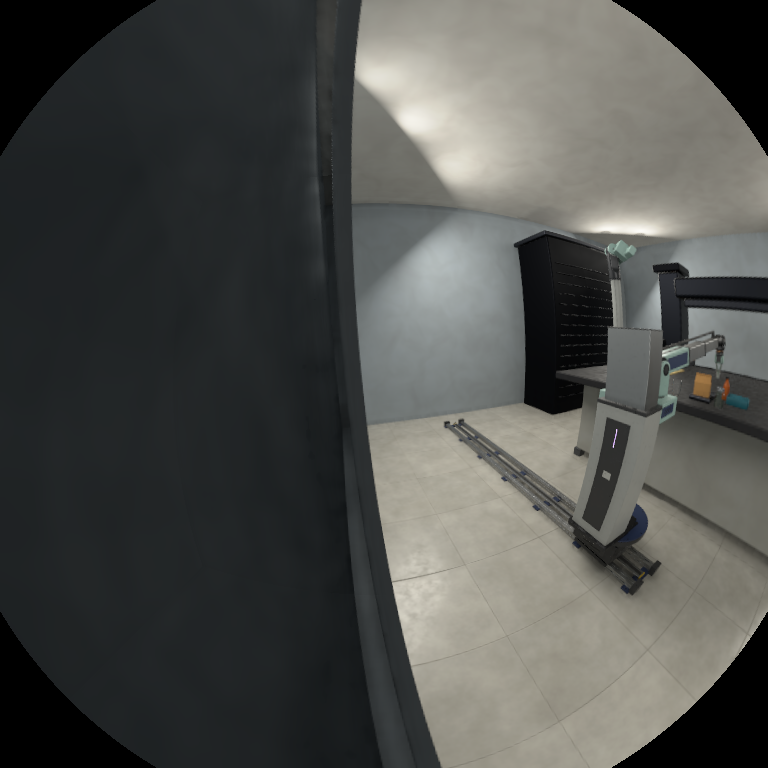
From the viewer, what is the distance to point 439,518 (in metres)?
1.610

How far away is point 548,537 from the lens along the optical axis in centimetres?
122.2

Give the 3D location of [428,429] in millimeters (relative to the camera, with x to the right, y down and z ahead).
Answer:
(547, 559, 3244)

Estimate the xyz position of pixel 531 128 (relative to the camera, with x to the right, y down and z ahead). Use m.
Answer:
(1.255, -2.174, 1.287)

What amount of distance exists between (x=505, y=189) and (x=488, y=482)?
334.2 centimetres

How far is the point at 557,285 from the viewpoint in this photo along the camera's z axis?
2.864 meters

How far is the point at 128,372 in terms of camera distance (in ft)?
0.264

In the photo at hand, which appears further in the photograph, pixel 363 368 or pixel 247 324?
pixel 363 368

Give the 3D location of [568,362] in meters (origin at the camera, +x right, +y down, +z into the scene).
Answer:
(2.537, -0.296, 3.091)

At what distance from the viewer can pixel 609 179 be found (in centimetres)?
163.6

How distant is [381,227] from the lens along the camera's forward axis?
311.6cm

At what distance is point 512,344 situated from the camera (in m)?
3.709

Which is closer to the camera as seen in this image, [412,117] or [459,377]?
[412,117]

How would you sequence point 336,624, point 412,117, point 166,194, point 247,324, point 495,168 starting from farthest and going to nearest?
point 495,168 > point 412,117 > point 336,624 > point 247,324 > point 166,194

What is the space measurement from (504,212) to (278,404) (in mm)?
4344

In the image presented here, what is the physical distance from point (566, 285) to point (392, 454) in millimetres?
3150

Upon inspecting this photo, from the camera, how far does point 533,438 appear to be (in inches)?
102.92

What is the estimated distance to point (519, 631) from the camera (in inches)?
27.31

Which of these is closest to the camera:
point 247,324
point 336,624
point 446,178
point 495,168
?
point 247,324

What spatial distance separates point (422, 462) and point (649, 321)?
219.77 inches

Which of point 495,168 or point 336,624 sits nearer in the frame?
point 336,624

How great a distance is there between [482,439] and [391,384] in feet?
4.517

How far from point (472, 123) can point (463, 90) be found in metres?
0.426
